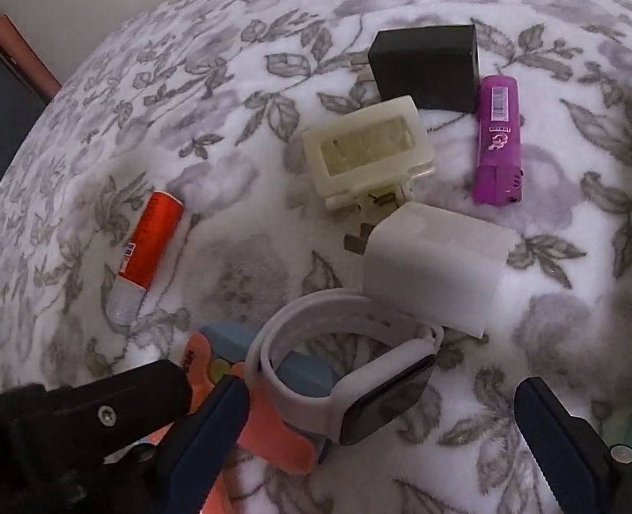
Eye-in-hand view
1. Please tell me the depth of the point at [215, 32] as seen from the camera.
Roughly 31.7 cm from the viewpoint.
2. I want to know how far the point at [236, 390] is from the camera.
It's about 10.0 cm away.
3. Please determine whether the point at [235, 279] is closer to the camera than the point at [525, 510].
no
4. how far away is the point at [377, 300] from the camera in this shot
11.6 cm.
5. Work out whether the point at [385, 378] or the point at [494, 75] is the more distant one.
I'd go with the point at [494, 75].
6. Kindly provide the distance between the point at [215, 32] and the point at [377, 300].
It comes to 34.7 cm.
